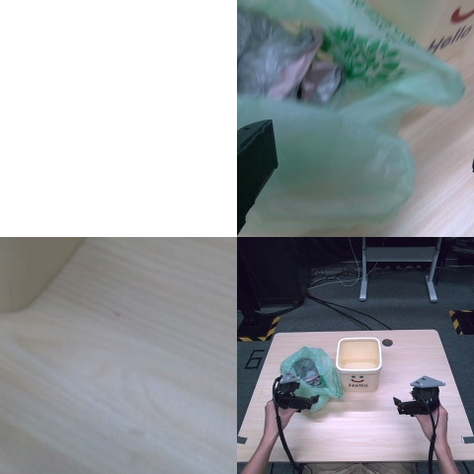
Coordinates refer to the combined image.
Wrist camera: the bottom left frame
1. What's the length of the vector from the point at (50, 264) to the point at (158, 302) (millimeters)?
87
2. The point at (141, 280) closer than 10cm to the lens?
no
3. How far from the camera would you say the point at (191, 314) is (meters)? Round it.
0.28
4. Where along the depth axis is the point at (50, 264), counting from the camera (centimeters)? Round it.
26
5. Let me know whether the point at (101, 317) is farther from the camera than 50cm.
no
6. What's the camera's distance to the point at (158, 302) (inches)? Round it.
11
